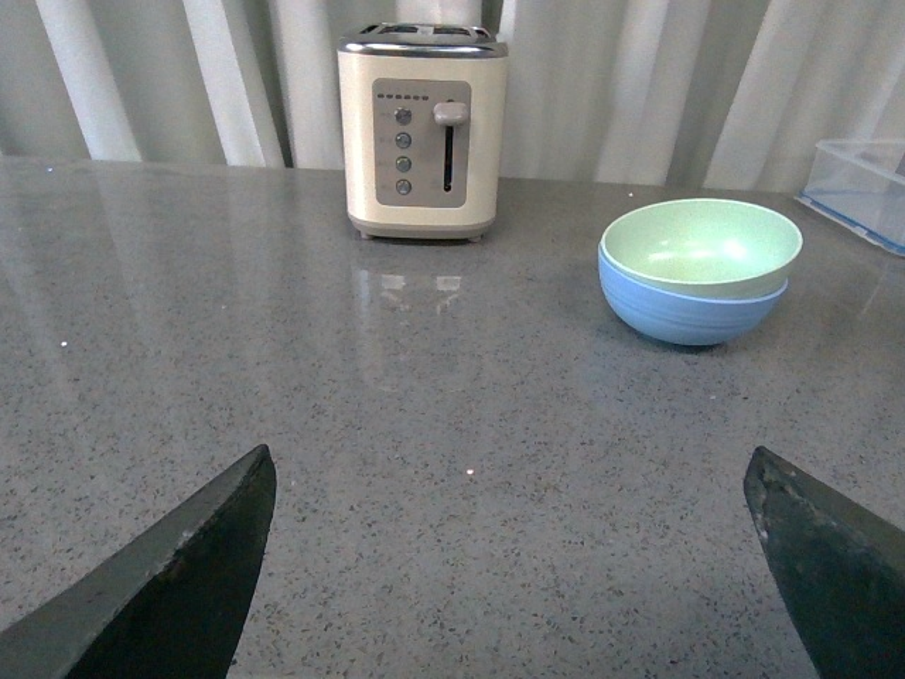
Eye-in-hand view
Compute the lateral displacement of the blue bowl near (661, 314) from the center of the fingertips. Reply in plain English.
Measured left/right from the fingertips, the blue bowl near (661, 314) sits 13.4 cm to the right.
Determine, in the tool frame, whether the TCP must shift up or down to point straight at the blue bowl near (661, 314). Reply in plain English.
In gripper coordinates, the vertical direction toward the blue bowl near (661, 314) is down.
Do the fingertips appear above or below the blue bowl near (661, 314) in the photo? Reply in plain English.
In the photo, the fingertips are below the blue bowl near (661, 314).
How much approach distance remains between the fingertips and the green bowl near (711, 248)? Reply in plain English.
Measured along the approach axis, the fingertips are short of the green bowl near (711, 248) by 36.4 cm.
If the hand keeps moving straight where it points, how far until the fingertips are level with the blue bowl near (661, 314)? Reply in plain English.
The along-axis distance from the fingertips to the blue bowl near (661, 314) works out to 26.6 cm.
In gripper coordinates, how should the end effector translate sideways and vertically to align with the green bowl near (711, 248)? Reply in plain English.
The in-plane displacement from the gripper axis to the green bowl near (711, 248) amounts to 20.6 cm to the right and 9.1 cm down.
